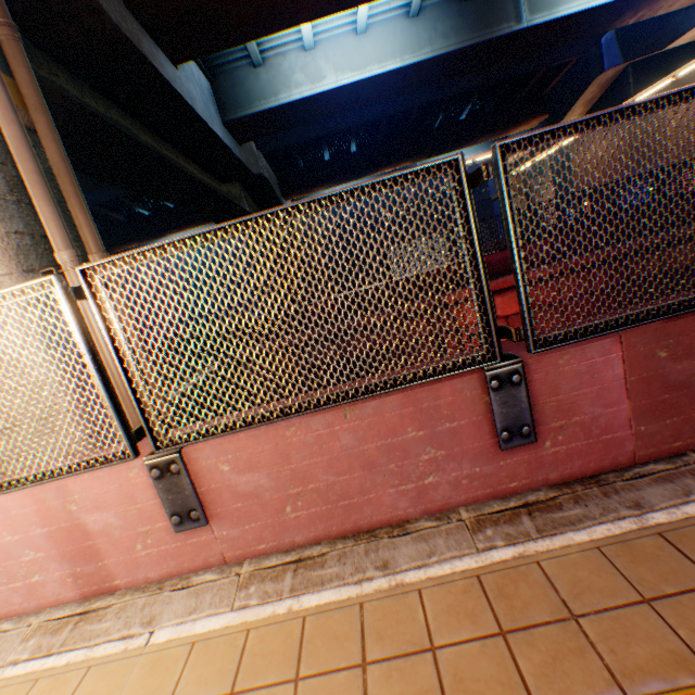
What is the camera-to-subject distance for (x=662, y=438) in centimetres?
239

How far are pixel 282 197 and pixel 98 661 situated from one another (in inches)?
965

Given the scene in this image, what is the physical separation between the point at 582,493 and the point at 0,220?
19.2 feet

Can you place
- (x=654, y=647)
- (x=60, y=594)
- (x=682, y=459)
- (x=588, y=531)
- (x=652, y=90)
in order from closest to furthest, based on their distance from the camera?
1. (x=654, y=647)
2. (x=588, y=531)
3. (x=682, y=459)
4. (x=60, y=594)
5. (x=652, y=90)

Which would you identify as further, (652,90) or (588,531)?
(652,90)

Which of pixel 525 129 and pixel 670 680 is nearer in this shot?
pixel 670 680

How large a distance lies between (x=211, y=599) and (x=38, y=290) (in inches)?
87.1

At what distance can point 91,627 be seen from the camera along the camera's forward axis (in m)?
2.38

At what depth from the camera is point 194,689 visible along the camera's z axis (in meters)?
1.82

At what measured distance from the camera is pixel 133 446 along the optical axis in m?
2.17

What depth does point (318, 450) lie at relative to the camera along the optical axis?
239 centimetres

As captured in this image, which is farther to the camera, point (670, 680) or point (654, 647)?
point (654, 647)

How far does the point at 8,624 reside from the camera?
2588 mm

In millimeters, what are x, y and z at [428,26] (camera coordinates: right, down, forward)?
(2645, -10490, 11359)

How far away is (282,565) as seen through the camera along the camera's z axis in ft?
7.93

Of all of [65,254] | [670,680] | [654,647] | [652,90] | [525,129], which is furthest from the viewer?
[525,129]

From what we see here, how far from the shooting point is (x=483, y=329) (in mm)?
2057

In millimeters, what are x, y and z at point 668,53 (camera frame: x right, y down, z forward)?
(14256, -13050, 15438)

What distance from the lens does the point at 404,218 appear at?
44906mm

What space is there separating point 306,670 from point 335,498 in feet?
3.00

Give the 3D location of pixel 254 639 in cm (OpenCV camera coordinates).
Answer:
(-53, 168, 200)

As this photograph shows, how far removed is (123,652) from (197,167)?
13864mm

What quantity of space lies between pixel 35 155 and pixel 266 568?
4890 millimetres
